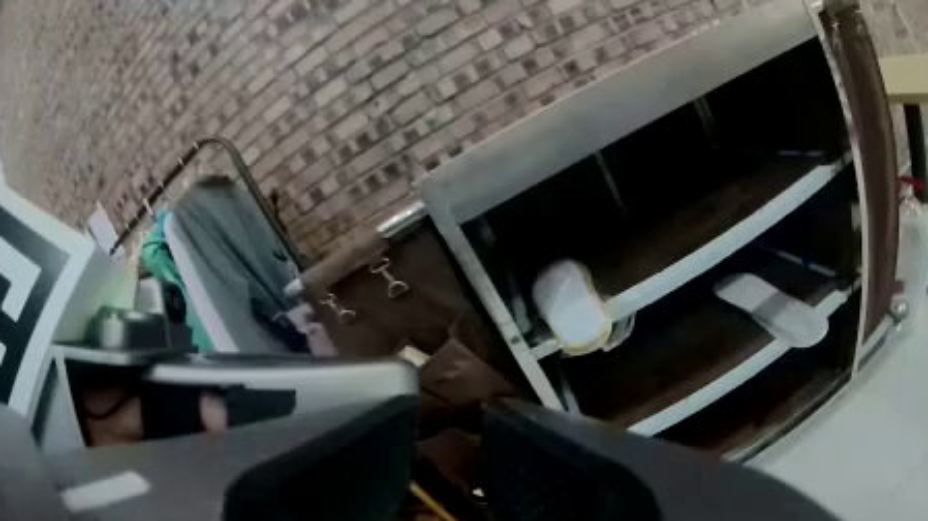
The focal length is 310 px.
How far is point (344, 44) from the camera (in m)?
0.856
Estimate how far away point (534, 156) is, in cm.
40.2
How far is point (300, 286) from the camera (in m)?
0.486
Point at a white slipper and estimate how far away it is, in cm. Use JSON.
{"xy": [575, 304], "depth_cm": 49.8}
